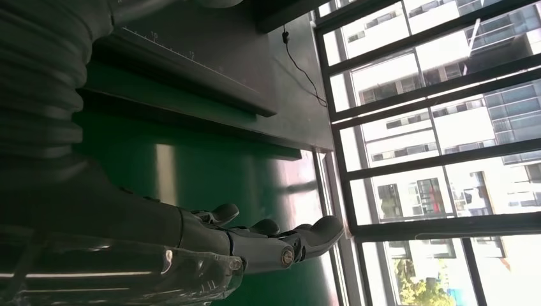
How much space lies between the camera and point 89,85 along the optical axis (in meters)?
0.227

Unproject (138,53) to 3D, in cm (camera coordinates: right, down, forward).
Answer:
(-11.5, -9.0, 23.8)

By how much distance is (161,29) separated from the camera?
259 mm

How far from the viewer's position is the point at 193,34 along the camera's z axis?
0.296 metres

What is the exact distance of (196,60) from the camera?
0.963 feet

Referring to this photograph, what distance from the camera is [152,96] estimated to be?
27.8 centimetres

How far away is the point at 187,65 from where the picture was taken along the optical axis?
28.3 cm

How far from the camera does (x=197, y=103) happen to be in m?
0.332

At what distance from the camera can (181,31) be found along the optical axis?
0.282 m

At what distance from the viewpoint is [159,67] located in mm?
260
